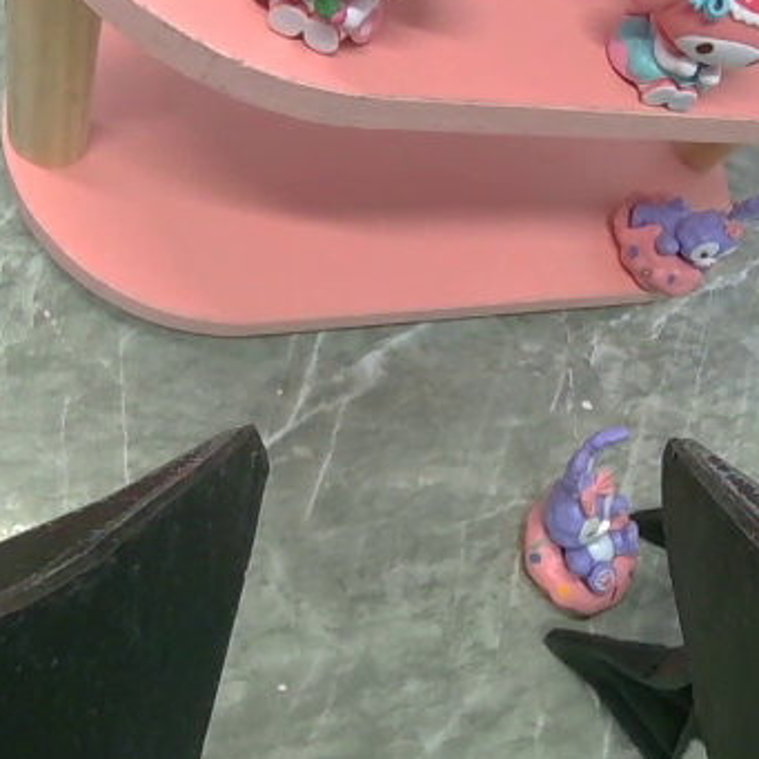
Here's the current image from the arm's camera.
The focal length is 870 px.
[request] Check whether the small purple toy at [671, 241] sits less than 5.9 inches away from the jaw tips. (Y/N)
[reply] N
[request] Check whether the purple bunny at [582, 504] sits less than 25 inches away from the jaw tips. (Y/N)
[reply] Y
